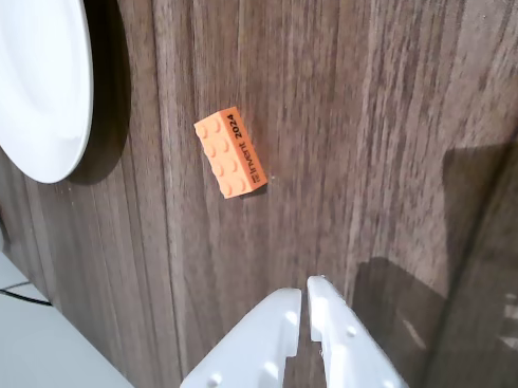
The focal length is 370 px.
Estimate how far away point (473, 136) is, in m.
0.104
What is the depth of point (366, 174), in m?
0.128
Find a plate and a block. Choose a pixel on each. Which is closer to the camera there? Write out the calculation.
Plate: at (18, 29), depth ≈ 24.8 cm
Block: at (230, 152), depth ≈ 15.2 cm
Comparison: 15.2 < 24.8
Answer: block
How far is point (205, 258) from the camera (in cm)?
20.2
